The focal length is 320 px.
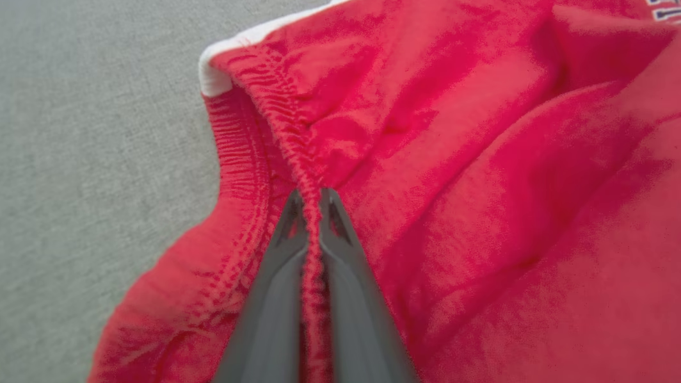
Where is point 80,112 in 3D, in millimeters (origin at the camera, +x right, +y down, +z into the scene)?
(-108, -33, 119)

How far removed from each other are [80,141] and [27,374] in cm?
7.9

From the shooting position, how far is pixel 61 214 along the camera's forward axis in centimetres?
9.8

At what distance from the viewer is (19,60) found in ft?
0.44

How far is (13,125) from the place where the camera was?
114 mm

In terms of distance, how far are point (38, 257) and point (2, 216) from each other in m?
0.02

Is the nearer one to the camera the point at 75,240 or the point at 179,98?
the point at 75,240

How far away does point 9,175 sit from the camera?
0.339ft

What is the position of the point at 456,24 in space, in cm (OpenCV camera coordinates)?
(5.6, -8.1, 15.0)

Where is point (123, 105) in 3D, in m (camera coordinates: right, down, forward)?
(-0.091, -0.036, 0.122)

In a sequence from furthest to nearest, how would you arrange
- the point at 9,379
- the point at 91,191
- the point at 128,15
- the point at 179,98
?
1. the point at 128,15
2. the point at 179,98
3. the point at 91,191
4. the point at 9,379

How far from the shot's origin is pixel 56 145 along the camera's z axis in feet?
0.36

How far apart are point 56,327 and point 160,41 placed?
12.9cm

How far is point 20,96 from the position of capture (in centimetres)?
12.3

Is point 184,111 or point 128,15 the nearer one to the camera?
point 184,111

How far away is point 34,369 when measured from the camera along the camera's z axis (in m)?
0.08

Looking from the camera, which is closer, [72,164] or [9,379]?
[9,379]

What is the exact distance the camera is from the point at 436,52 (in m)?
0.14

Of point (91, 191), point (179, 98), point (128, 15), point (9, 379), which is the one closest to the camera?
point (9, 379)

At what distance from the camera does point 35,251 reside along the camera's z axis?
0.09m

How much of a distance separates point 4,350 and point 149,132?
0.08 meters

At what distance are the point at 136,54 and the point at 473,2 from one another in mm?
170

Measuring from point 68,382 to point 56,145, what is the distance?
85 mm
